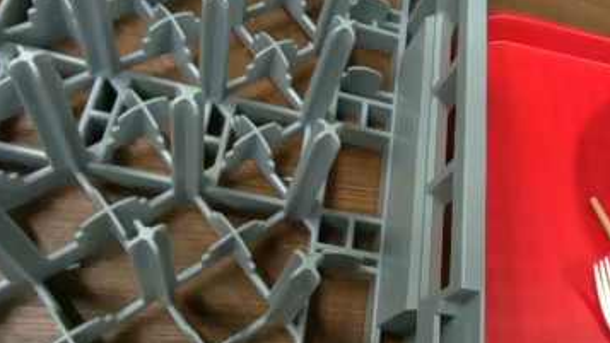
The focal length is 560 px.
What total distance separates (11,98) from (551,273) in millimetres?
289

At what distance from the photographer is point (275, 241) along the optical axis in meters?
0.282

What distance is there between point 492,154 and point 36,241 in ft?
0.802

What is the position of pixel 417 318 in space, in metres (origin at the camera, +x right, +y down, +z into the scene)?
(0.046, 0.060, 0.221)

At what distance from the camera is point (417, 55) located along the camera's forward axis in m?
0.297

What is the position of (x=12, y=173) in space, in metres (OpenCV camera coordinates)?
(-0.121, 0.001, 0.255)

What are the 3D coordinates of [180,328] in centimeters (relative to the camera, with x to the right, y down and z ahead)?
(-5.5, 7.1, 26.0)

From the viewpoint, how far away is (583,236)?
12.41 inches

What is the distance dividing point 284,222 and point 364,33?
0.424ft

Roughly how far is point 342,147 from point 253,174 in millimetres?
54

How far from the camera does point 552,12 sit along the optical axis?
0.398 m

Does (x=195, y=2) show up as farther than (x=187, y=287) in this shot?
Yes

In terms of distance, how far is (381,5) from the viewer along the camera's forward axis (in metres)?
0.331

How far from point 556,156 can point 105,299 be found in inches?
10.56

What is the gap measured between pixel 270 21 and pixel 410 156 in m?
0.127

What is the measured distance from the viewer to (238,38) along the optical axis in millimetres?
326

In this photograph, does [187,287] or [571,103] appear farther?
[571,103]

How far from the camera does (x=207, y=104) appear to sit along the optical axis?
294mm

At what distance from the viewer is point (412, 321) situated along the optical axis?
0.234m

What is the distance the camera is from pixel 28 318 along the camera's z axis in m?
0.252

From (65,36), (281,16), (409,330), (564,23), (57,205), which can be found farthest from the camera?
(564,23)

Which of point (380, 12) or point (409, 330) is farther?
point (380, 12)

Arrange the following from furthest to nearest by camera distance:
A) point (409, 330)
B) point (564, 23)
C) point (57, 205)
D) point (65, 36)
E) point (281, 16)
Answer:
1. point (564, 23)
2. point (281, 16)
3. point (65, 36)
4. point (57, 205)
5. point (409, 330)
